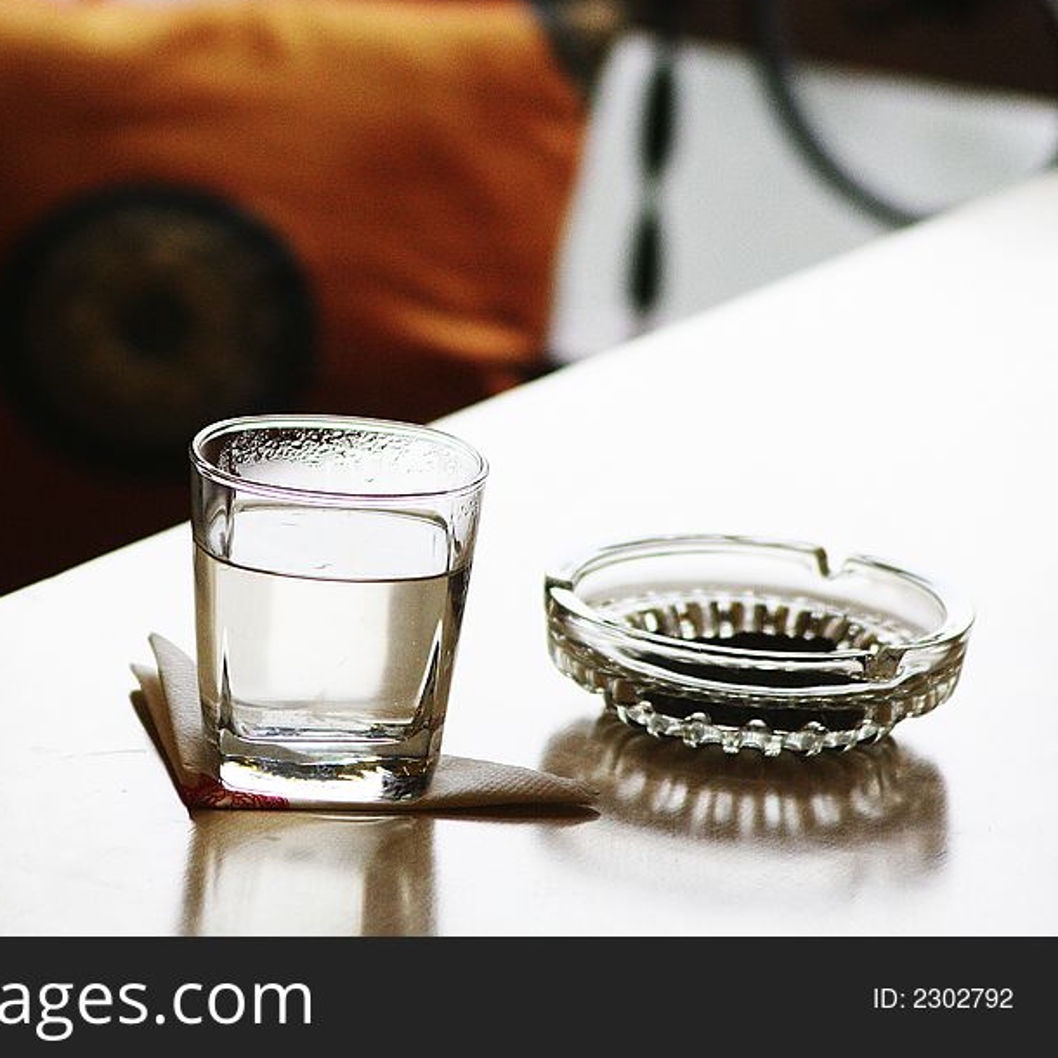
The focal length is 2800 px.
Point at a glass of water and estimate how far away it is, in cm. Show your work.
Location: (328, 600)
Endpoints: (321, 798), (339, 417)
Span in pixels = sqrt((339 - 321)**2 + (798 - 417)**2) = 381 px
True span ~ 9.7 cm
Depth = focal length * true span / span in pixels = 2800 * 9.7 / 381 = 71.3 cm
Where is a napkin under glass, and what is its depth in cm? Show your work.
Location: (439, 795)
Endpoints: (144, 718), (588, 805)
Span in pixels = sqrt((588 - 144)**2 + (805 - 718)**2) = 452 px
True span ~ 11.6 cm
Depth = focal length * true span / span in pixels = 2800 * 11.6 / 452 = 71.9 cm
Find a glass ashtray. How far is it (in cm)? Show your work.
Location: (753, 640)
Endpoints: (548, 623), (961, 661)
Span in pixels = sqrt((961 - 548)**2 + (661 - 623)**2) = 415 px
True span ~ 11.3 cm
Depth = focal length * true span / span in pixels = 2800 * 11.3 / 415 = 76.2 cm
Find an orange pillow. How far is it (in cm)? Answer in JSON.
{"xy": [113, 269], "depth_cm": 142.2}
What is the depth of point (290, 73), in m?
1.44
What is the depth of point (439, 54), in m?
1.44
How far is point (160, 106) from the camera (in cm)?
143.5
